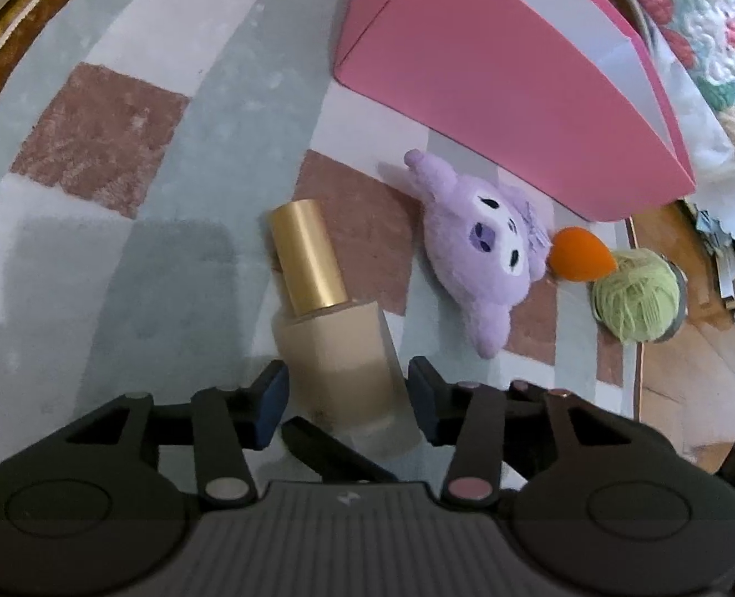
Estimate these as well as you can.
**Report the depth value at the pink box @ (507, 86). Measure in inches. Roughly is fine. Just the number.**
8

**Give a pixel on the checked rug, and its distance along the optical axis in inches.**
(109, 130), 6 in

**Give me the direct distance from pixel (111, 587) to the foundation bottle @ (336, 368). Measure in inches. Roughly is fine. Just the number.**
4

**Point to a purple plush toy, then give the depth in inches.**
(485, 252), 7 in

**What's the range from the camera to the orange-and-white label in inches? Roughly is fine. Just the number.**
no orange-and-white label in view

